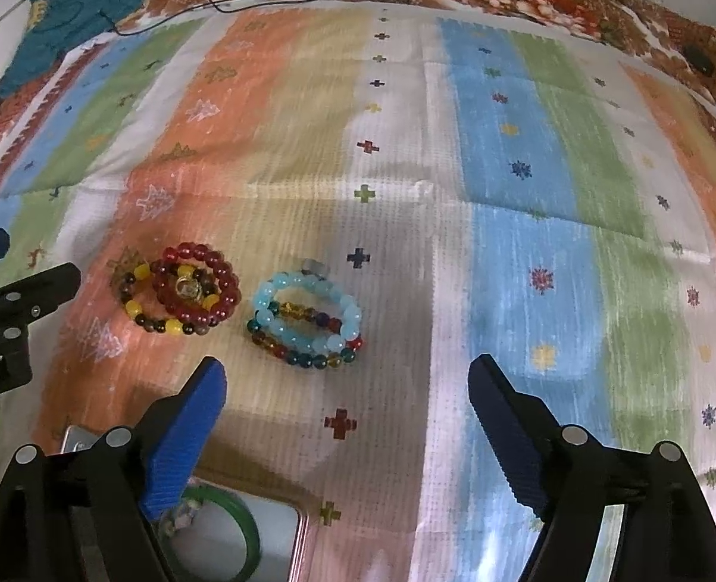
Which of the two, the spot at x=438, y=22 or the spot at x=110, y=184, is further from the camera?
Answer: I think the spot at x=438, y=22.
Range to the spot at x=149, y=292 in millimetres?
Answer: Somewhere near 250 millimeters.
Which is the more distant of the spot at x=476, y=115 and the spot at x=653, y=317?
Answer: The spot at x=476, y=115 sits farther back.
